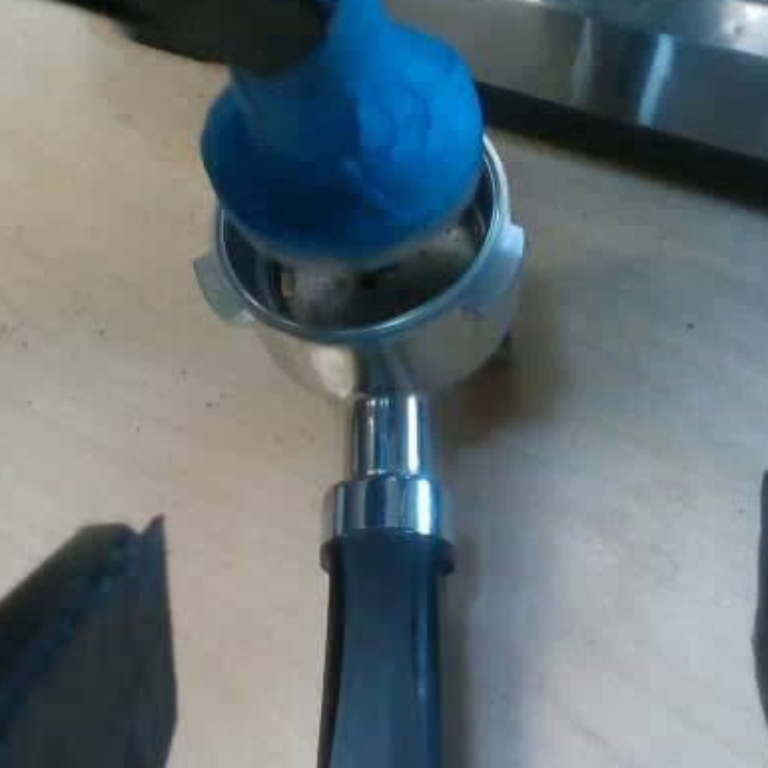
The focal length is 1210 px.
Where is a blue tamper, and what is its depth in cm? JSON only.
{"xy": [348, 150], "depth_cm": 19.7}
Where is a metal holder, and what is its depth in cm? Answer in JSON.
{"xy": [366, 336], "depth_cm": 22.4}
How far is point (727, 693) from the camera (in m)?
0.238
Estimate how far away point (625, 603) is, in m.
0.251
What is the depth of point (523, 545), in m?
0.262
